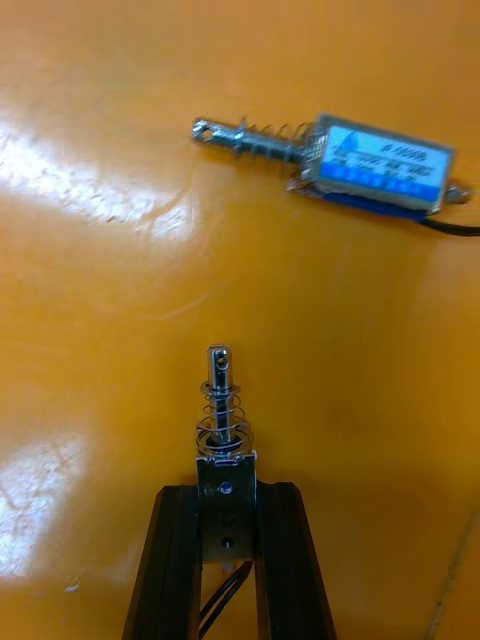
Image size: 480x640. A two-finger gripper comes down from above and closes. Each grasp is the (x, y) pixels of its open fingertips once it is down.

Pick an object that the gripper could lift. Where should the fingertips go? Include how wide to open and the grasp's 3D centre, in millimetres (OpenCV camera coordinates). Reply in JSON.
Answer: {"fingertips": [[288, 246], [332, 78]], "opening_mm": 38, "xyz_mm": [18, -33, 89]}

